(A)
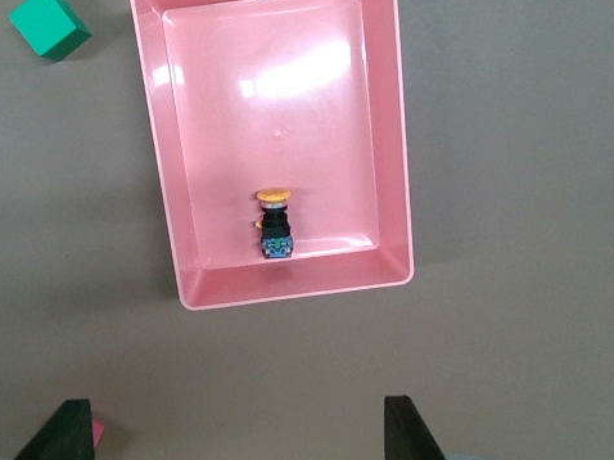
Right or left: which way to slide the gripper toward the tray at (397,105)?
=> Right.
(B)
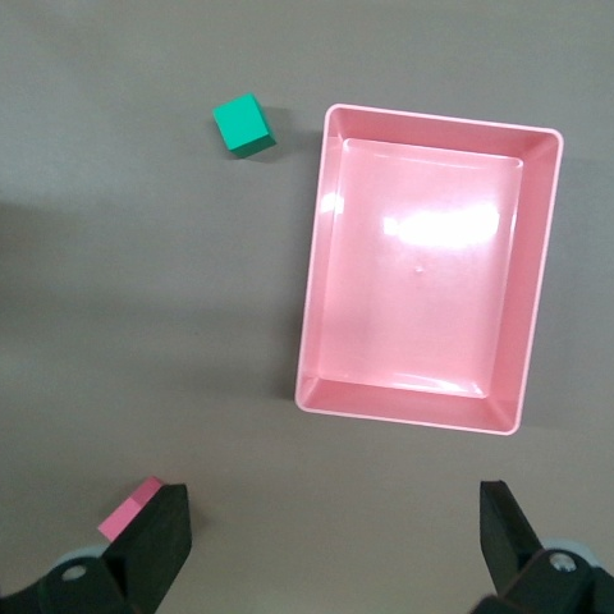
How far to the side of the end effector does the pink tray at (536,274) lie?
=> Right by 192 millimeters.
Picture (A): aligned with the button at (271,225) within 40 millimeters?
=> Yep.
